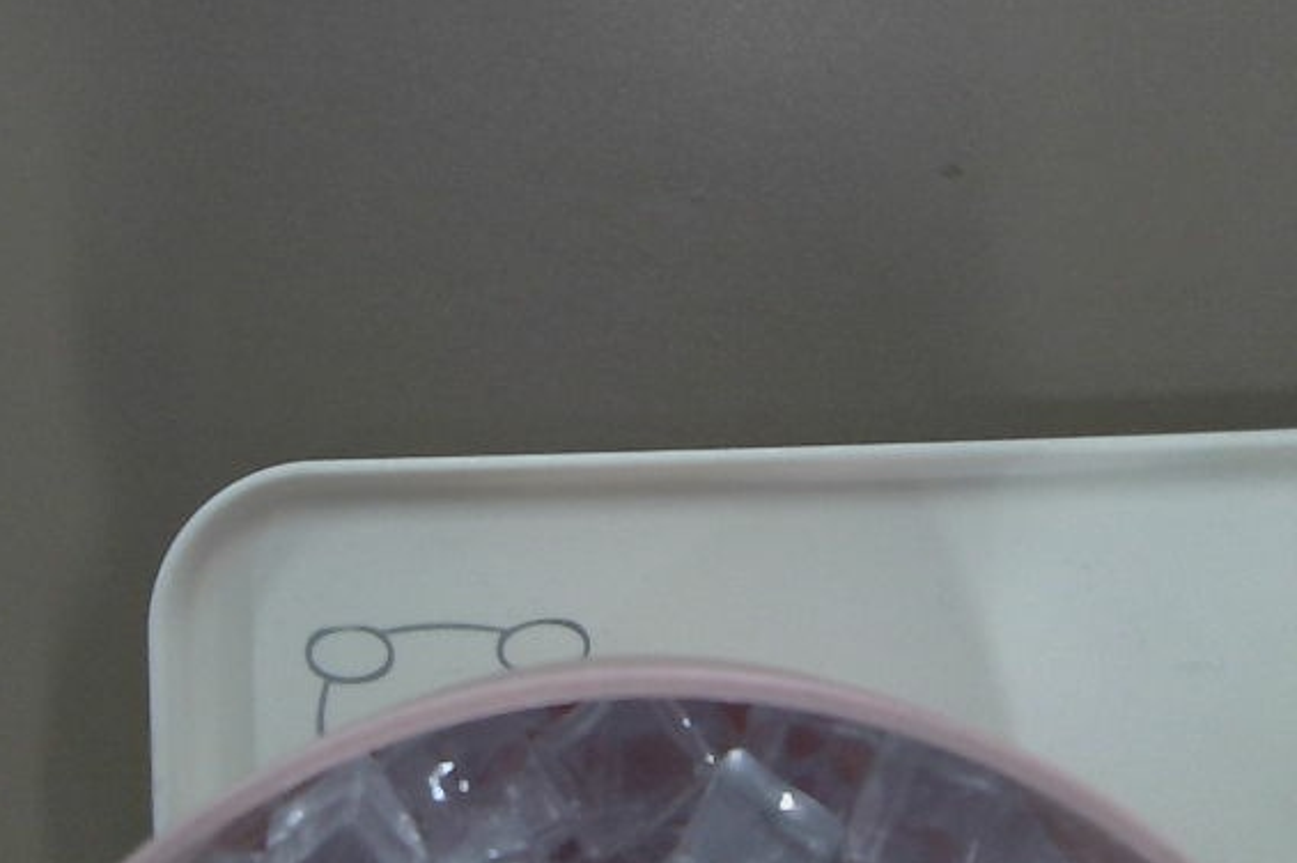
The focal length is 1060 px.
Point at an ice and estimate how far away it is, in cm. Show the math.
Pixel: (933, 827)
Endpoints: (854, 808), (1004, 858)
Apparent span = √((1004 − 854)² + (858 − 808)²) = 158 px
Actual span ≈ 2.2 cm
Depth = focal length × actual span ÷ apparent span = 1060 × 2.2 ÷ 158 = 14.8 cm
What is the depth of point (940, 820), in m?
0.157
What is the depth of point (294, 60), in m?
0.234
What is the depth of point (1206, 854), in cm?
22.2
